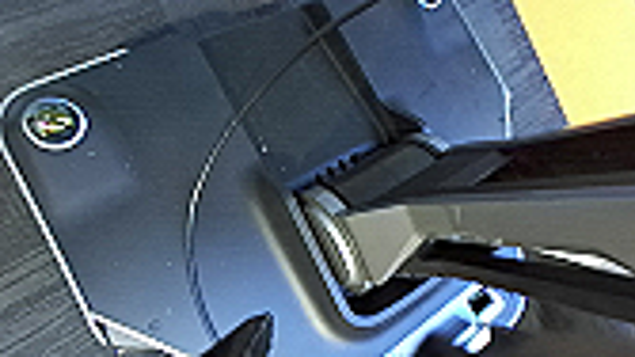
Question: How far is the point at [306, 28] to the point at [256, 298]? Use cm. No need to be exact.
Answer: 40 cm

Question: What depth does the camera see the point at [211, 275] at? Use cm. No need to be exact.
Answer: I'd say 37 cm.

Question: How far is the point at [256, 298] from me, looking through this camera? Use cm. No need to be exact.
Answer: Maybe 38 cm.

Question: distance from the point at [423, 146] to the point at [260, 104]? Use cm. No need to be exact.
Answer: Around 22 cm, point to point.

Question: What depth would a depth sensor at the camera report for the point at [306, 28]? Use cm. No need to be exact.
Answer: 53 cm.

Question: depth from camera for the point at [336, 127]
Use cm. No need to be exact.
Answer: The depth is 49 cm.

